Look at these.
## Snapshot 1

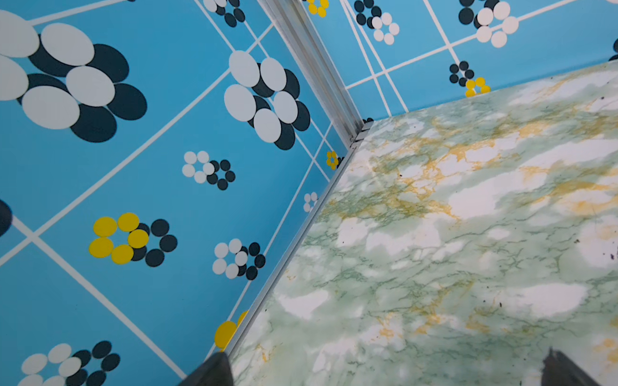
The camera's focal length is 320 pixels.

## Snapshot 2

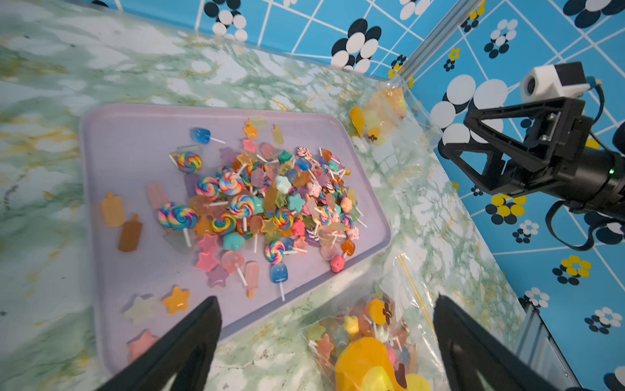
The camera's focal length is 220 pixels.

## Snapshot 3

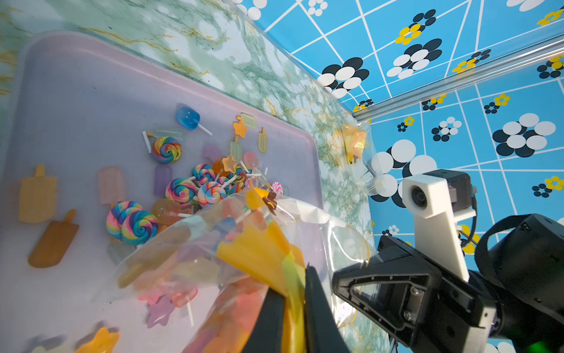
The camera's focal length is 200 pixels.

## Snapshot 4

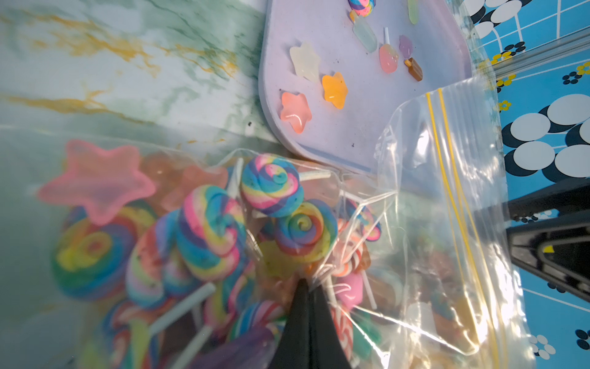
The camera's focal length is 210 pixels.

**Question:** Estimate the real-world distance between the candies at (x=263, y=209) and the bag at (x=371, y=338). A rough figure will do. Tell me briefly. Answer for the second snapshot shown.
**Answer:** Around 8 inches.

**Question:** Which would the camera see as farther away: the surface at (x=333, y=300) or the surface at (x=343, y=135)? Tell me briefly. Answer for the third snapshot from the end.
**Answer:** It's the surface at (x=343, y=135).

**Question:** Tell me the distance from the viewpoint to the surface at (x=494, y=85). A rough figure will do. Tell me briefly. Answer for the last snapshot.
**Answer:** Depth: 24 inches.

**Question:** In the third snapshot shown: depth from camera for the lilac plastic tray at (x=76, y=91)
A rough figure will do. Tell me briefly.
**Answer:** Close to 6 inches.

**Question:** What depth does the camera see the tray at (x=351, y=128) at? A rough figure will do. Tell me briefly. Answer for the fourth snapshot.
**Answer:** The tray at (x=351, y=128) sits about 6 inches away.

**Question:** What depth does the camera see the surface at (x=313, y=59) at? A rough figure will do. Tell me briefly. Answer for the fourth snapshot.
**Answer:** It's roughly 5 inches from the lens.

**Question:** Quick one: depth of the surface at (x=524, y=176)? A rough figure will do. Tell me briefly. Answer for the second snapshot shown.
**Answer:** Estimated at 10 inches.

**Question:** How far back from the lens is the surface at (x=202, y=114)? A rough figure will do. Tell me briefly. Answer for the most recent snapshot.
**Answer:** Its depth is about 4 inches.

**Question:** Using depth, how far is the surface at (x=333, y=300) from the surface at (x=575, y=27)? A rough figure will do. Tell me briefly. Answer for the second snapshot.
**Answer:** 29 inches

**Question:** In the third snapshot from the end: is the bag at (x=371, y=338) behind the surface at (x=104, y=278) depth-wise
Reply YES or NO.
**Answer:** YES

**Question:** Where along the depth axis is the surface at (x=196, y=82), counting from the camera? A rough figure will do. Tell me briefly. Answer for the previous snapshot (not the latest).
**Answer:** Somewhere near 9 inches.

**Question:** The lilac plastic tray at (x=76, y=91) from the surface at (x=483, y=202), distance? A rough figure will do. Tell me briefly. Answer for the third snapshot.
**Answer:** I'd say 34 inches.

